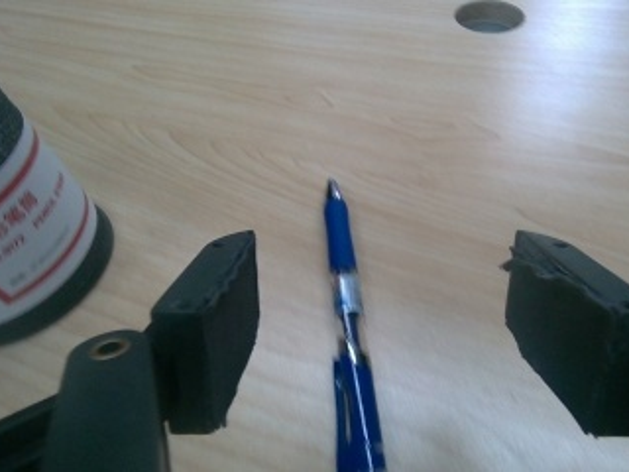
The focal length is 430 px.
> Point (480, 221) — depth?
196mm.
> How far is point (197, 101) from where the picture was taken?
282mm.
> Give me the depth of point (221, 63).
307mm.
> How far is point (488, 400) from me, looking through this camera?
149mm.
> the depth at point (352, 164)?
230mm.
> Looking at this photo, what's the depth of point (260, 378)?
166mm.
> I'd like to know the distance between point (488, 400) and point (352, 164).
134mm.
